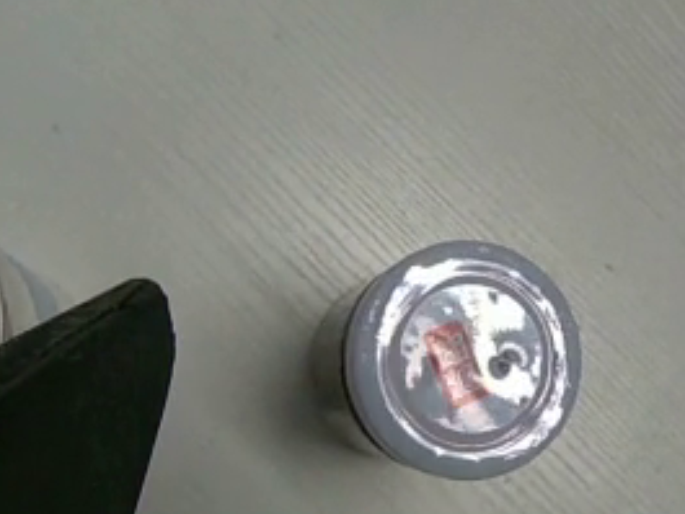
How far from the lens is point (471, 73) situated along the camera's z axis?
369 mm

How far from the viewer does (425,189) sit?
0.361 meters

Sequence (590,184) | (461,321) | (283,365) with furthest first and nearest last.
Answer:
(590,184), (283,365), (461,321)

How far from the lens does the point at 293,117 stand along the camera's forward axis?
35.8cm

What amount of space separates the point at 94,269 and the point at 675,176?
21.1 cm

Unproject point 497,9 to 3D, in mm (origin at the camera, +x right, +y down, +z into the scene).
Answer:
(58, -93, 373)

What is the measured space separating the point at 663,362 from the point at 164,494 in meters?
0.179

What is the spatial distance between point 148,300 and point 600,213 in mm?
255

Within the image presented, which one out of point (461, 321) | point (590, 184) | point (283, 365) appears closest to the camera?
point (461, 321)

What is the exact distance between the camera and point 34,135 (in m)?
0.346

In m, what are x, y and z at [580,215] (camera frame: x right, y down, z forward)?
(0.088, -0.015, 0.368)

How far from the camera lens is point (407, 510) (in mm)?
346

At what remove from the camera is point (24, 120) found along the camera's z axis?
0.346 m

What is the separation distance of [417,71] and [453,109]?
19 millimetres

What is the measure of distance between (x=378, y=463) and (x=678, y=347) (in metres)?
0.119

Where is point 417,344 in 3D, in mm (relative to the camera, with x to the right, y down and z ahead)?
(19, 22, 257)

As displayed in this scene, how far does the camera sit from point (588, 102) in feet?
1.225

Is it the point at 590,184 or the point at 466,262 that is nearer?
the point at 466,262

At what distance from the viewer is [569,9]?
0.377 metres

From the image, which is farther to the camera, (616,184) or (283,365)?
(616,184)

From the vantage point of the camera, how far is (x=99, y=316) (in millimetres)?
131

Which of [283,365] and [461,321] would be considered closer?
[461,321]

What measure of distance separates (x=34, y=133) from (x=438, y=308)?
0.527ft
